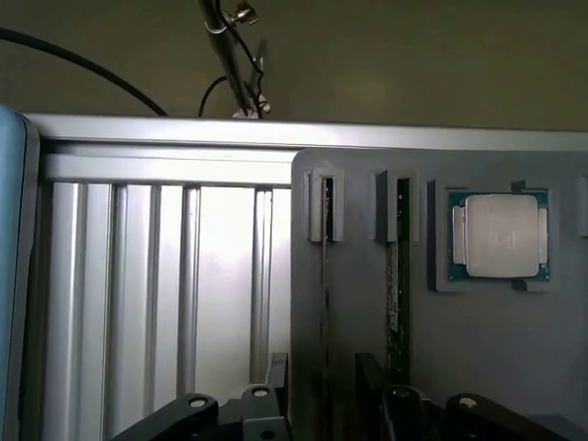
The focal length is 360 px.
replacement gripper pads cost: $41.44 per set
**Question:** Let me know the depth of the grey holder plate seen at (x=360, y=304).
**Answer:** about 19.0 cm

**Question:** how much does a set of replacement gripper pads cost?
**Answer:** a set of replacement gripper pads costs $41.44.

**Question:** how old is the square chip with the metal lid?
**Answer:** can't tell from the photo

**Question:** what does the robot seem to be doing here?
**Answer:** handling computer parts in a holder

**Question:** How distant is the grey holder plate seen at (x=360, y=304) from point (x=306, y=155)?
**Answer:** about 8.4 cm

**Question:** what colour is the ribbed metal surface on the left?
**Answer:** silver

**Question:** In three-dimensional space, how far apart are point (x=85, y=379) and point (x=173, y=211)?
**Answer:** about 10.2 cm

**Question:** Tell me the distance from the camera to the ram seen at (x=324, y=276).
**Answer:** about 18.7 cm

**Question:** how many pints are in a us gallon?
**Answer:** 8 pints

